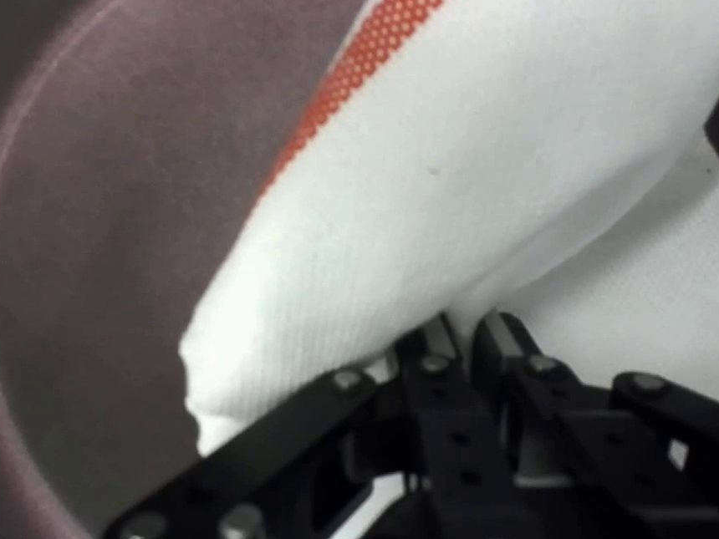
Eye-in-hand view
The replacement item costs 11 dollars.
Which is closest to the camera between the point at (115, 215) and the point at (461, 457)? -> the point at (461, 457)
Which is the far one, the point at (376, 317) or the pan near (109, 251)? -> the pan near (109, 251)
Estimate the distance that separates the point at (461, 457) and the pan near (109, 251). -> 13.7 centimetres
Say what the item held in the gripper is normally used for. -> wiping or drying things
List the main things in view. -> white cloth with a red stripe, dark round object, black gripper, white surface
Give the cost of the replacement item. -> 11 dollars
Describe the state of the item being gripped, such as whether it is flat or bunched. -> It is bunched and draped where the gripper pinches it.
